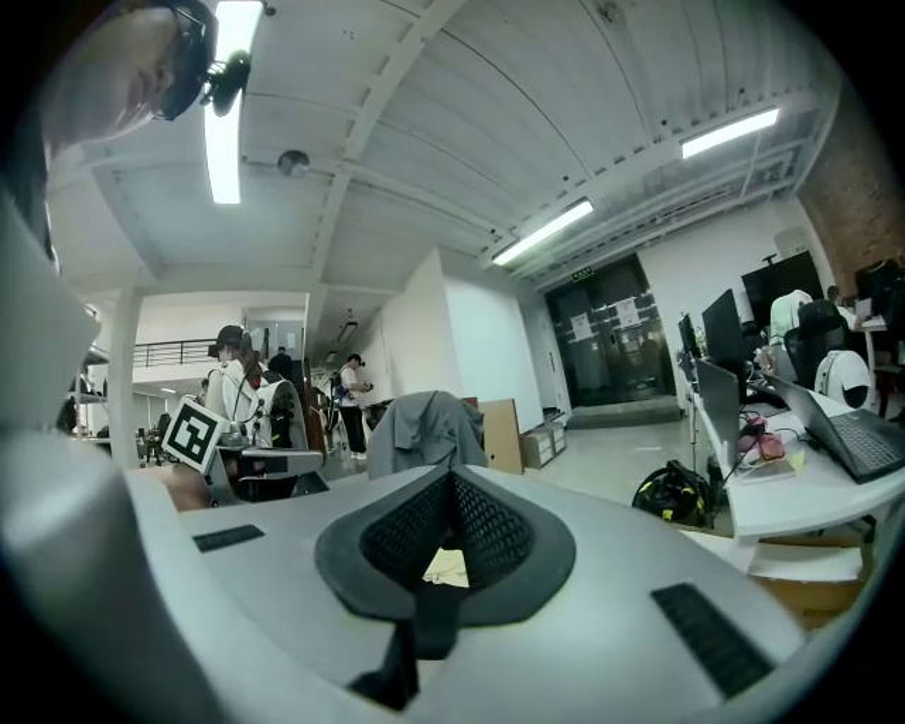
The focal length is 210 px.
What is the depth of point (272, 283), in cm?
214.0
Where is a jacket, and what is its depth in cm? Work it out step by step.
Location: (424, 431)
Endpoints: (369, 438), (483, 425)
Span in the image = √((483 − 369)² + (438 − 425)²) = 115 px
Actual span ≈ 51.9 cm
Depth = focal length × actual span ÷ span in the image = 210 × 51.9 ÷ 115 = 94.8 cm
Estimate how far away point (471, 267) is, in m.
2.842
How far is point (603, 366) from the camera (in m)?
3.373
